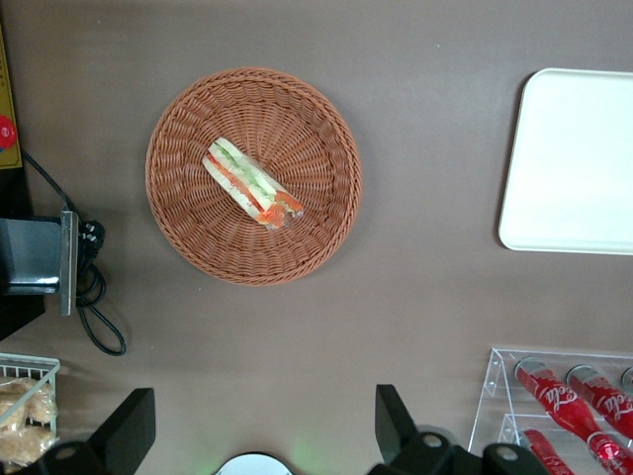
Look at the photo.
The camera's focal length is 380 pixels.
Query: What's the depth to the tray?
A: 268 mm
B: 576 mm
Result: B
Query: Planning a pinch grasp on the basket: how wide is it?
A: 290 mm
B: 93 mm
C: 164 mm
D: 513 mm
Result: A
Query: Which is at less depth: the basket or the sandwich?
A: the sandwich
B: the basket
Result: A
